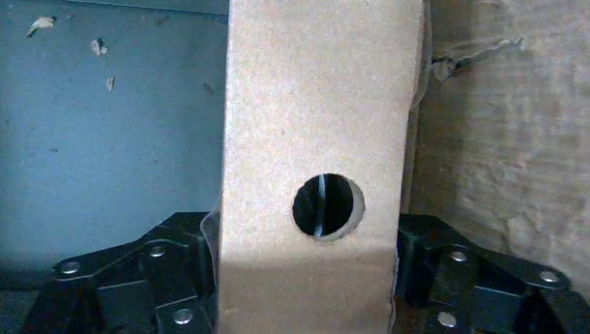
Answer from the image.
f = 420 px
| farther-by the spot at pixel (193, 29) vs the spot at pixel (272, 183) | 135 millimeters |
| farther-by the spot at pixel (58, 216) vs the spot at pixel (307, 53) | 143 millimeters |
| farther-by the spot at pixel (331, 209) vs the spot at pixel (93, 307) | 29 millimeters |
